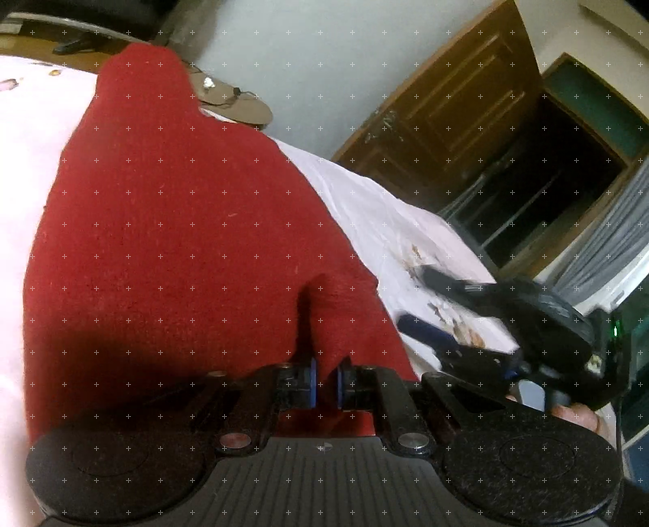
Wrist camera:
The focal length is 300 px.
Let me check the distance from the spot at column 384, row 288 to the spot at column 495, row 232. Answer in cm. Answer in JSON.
{"value_cm": 287.6}
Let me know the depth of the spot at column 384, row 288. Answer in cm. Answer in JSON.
{"value_cm": 34.8}
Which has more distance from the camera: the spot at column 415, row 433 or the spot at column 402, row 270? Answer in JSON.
{"value": "spot at column 402, row 270"}
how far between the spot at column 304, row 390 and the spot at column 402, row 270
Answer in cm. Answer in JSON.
{"value_cm": 36.4}
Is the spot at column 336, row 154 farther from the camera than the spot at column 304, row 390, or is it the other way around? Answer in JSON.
{"value": "spot at column 336, row 154"}
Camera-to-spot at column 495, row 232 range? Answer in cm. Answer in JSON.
{"value_cm": 268.6}
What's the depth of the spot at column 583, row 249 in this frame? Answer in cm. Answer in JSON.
{"value_cm": 92.5}
